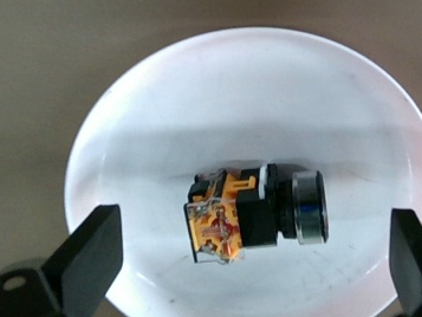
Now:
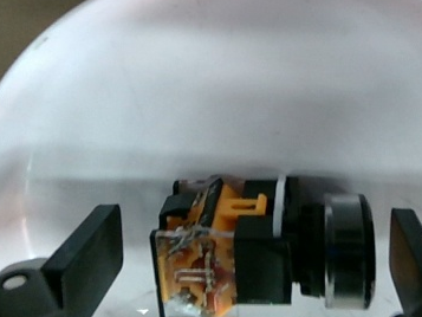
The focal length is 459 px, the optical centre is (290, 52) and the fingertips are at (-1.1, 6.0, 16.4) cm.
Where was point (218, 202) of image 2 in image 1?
[224, 184]
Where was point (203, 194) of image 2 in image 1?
[214, 181]
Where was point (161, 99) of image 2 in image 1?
[182, 121]
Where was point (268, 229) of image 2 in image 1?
[256, 195]
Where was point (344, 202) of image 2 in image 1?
[305, 177]
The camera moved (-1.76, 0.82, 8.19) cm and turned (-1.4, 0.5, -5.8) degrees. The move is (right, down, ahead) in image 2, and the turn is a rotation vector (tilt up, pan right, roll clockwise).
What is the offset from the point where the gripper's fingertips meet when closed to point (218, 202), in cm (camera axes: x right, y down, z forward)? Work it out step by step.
Match in image 1: (224, 184)
Lens distortion: small
Corrected for the turn = (224, 184) rotated by (1.4, -0.5, 5.8) degrees = (208, 165)
Shift in y = 165 − 202 = -37 px
Pixels from centre = 165 − 52 = 113 px
Depth = (focal length × move down − pixels from centre × move ahead) ÷ shift = (459 × 0.82 − 113 × 8.19) ÷ (-37) = (376.38 − 925.47) ÷ (-37) = -549.09 ÷ (-37) = 14.8 cm
Right of the camera = (x − centre x) × depth ÷ focal length = (218 − 290) × 14.8 ÷ 459 = -2.3 cm
Down from the camera = (y − centre y) × depth ÷ focal length = (202 − 52) × 14.8 ÷ 459 = 4.8 cm
From the fingertips = (right, down, depth) − fingertips = (-2.3, 4.8, 14.8) − (-1.1, 6.0, 16.4) = (-1.2, -1.2, -1.6) cm
Between the fingers? maybe
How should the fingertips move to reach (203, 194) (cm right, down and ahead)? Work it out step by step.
Match in image 1: (214, 181)
Lens distortion: small
Corrected for the turn = (214, 181) rotated by (1.4, -0.5, 5.8) degrees = (198, 161)
Shift in y = 161 − 194 = -33 px
Pixels from centre = 161 − 52 = 109 px
Depth = (focal length × move down − pixels from centre × move ahead) ÷ shift = (459 × 0.82 − 109 × 8.19) ÷ (-33) = (376.38 − 892.71) ÷ (-33) = -516.33 ÷ (-33) = 15.6 cm
Right of the camera = (x − centre x) × depth ÷ focal length = (203 − 290) × 15.6 ÷ 459 = -3.0 cm
Down from the camera = (y − centre y) × depth ÷ focal length = (194 − 52) × 15.6 ÷ 459 = 4.8 cm
From the fingertips = (right, down, depth) − fingertips = (-3.0, 4.8, 15.6) − (-1.1, 6.0, 16.4) = (-1.9, -1.2, -0.8) cm
Between the fingers? maybe
